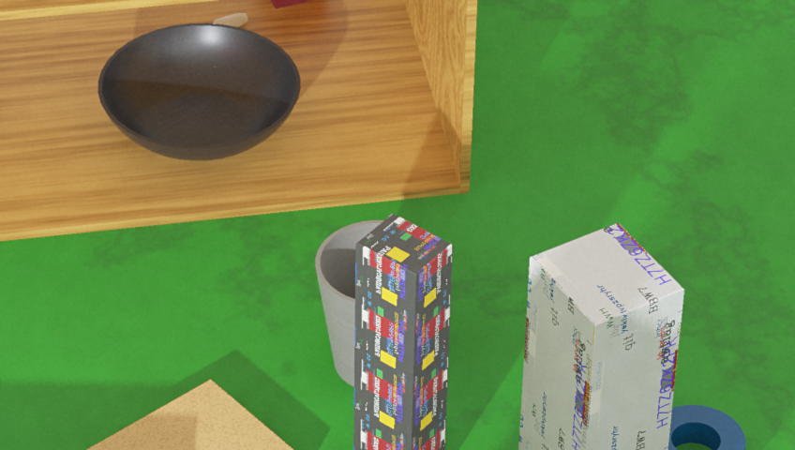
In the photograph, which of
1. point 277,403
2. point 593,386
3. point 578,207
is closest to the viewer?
point 593,386

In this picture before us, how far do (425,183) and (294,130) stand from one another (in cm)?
11.0

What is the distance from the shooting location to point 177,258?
7.190 feet

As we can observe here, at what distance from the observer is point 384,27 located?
2.38 m

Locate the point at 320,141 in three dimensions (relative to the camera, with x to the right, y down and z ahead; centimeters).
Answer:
(-5.6, -6.0, 228.0)

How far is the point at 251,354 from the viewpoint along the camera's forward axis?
211.9 centimetres

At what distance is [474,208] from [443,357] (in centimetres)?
28.7

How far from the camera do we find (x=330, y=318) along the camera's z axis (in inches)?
81.24

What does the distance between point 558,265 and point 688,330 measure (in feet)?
0.91

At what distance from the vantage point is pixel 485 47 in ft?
7.80

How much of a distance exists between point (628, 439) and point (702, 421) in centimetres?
12.8

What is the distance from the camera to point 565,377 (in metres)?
1.91

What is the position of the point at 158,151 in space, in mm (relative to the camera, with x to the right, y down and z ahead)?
(-168, -52, 2225)

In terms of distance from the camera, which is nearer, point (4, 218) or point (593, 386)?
point (593, 386)

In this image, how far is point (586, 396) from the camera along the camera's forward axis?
1.89m

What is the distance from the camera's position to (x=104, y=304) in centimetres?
215.4

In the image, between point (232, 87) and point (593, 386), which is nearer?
point (593, 386)

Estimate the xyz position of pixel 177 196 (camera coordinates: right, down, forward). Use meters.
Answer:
(-0.155, -0.020, 2.231)

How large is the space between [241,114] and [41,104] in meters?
0.15

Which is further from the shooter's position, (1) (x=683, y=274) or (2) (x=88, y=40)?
(2) (x=88, y=40)

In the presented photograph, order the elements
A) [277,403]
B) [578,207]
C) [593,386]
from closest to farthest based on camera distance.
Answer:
[593,386] < [277,403] < [578,207]

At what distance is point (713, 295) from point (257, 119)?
362mm

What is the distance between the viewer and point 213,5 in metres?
2.40
